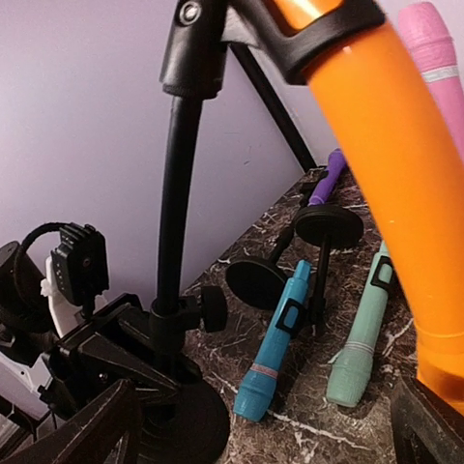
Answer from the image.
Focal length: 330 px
(1) Is 40 centimeters more than the distance from the fingertips to the pink microphone?
Solution: Yes.
